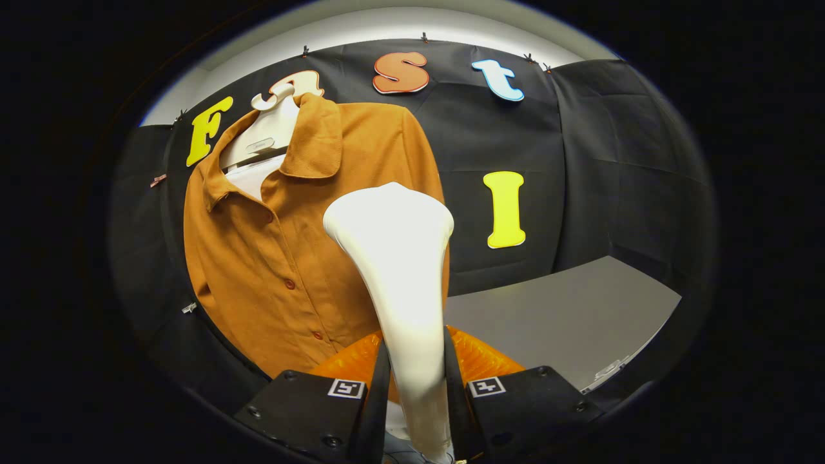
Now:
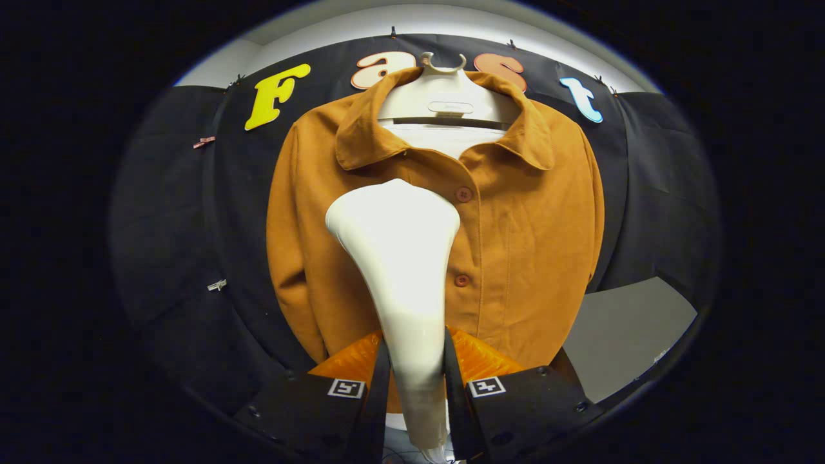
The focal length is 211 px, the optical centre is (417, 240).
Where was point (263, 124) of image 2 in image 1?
[199, 160]
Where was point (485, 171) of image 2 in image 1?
[281, 193]
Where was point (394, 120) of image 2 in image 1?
[236, 165]
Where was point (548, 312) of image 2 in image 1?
hidden
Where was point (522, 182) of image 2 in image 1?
[314, 194]
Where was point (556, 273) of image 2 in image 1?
hidden
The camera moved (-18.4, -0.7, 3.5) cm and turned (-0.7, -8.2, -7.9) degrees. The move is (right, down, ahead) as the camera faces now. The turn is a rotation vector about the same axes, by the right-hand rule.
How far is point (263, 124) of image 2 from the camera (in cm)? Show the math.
Same point in image 1: (199, 160)
Lens distortion: too large to triangulate
Depth by eye ≈ 44.8 cm
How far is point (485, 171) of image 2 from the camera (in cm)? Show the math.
Same point in image 1: (281, 193)
Lens distortion: too large to triangulate
Depth by eye ≈ 18.4 cm
